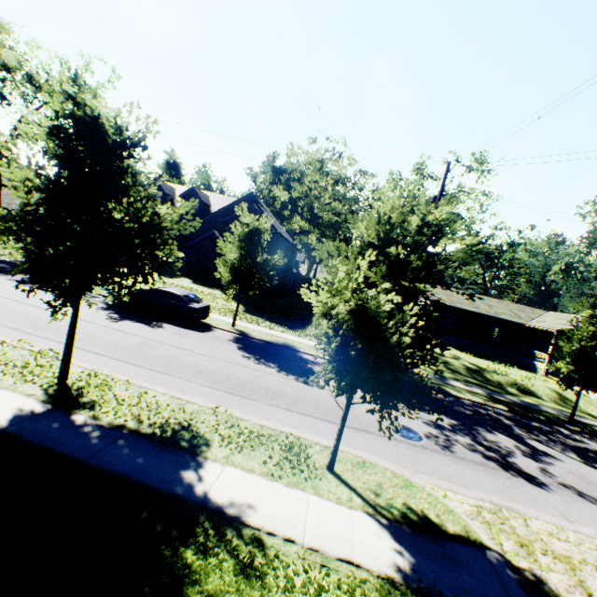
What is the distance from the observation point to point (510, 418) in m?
14.5

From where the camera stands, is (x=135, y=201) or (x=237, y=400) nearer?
(x=135, y=201)

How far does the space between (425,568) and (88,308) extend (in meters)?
16.6

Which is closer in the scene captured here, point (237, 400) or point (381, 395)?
point (381, 395)

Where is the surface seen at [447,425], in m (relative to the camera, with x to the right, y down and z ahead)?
(5.69, 4.87, 11.41)

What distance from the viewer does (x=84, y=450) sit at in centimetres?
552

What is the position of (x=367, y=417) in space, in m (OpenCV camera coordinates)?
(2.37, 4.12, 10.33)

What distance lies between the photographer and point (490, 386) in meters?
20.3

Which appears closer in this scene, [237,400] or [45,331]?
[237,400]

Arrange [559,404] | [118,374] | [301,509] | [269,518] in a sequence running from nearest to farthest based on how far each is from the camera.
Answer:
[269,518]
[301,509]
[118,374]
[559,404]

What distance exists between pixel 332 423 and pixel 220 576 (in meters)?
5.77

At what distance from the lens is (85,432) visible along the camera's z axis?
599 centimetres

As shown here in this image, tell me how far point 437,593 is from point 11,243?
10567mm

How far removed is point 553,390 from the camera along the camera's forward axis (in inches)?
858

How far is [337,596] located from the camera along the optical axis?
158 inches

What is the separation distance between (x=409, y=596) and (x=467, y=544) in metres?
2.11

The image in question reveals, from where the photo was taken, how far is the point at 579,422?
54.5 ft

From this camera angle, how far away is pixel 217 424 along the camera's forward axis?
7.38 meters

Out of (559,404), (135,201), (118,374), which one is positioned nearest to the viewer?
(135,201)

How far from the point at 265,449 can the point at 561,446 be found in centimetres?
1310

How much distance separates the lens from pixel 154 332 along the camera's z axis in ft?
45.1

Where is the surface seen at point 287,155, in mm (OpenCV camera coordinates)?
(-841, -11220, 23391)

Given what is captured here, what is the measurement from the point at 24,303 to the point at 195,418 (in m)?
11.5
